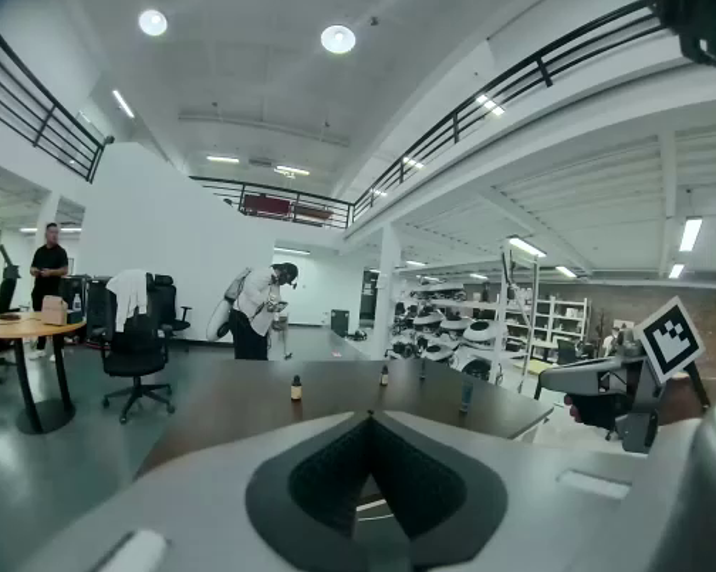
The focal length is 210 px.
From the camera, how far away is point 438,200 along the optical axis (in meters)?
2.44

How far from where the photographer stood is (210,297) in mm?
3266

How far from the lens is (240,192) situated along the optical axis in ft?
16.60

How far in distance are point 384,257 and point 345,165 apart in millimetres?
5049

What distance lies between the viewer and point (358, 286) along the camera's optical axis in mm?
6775

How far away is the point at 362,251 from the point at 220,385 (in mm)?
6130

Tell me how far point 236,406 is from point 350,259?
626.5cm

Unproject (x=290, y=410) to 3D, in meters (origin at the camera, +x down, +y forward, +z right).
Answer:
(0.343, 0.524, -0.192)

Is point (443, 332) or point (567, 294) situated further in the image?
point (567, 294)

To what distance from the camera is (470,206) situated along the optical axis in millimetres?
2865

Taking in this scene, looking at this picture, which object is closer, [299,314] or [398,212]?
[398,212]

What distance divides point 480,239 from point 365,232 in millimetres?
2420

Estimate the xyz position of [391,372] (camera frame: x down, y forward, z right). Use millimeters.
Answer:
(407, 946, 156)

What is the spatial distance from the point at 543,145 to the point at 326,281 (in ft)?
19.24

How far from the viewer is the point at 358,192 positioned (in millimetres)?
7461

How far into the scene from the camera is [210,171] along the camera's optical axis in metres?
6.64

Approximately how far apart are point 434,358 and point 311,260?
16.024 feet

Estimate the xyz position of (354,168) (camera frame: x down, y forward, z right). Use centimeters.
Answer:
(-359.2, 619.2, -13.1)

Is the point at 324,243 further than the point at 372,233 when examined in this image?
Yes

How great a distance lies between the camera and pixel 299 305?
6.17 metres

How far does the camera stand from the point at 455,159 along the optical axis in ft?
6.53

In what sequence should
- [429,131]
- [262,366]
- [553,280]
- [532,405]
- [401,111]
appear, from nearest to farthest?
1. [532,405]
2. [262,366]
3. [429,131]
4. [401,111]
5. [553,280]

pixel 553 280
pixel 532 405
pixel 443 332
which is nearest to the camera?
pixel 532 405
